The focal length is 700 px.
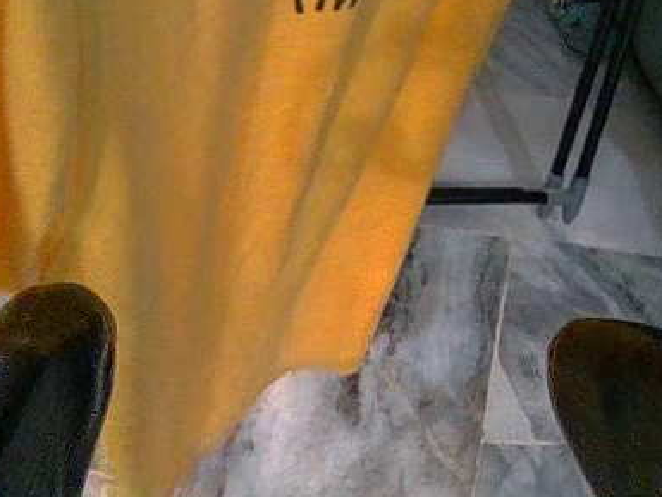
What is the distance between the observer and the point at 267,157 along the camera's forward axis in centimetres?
28.3

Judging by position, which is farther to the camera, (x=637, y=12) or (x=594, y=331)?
(x=637, y=12)

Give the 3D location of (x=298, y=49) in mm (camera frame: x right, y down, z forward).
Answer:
(-12, -73, 258)

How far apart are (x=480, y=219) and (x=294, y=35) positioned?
781mm

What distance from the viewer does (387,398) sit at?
0.814m

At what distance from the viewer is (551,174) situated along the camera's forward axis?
0.989 meters

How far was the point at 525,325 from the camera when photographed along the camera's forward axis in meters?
0.910

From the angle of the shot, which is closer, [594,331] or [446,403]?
[594,331]

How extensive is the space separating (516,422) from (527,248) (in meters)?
0.266

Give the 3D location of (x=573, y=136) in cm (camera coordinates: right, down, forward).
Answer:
(32.7, -14.9, 96.3)

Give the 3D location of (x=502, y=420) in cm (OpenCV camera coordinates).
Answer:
(20.5, 20.7, 82.5)

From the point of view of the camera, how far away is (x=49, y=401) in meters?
0.070

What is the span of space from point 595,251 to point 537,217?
3.72 inches

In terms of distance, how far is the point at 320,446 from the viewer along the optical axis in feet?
2.502

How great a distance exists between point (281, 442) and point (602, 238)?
0.572m

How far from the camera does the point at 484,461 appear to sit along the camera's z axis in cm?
79.0

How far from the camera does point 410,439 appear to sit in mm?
789

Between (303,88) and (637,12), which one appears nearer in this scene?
(303,88)

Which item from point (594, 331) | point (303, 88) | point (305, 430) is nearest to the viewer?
point (594, 331)

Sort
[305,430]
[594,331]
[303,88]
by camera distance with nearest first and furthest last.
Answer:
[594,331], [303,88], [305,430]

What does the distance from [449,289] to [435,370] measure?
123mm

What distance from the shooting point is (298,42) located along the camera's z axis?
0.256 m

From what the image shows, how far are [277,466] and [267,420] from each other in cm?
5.5
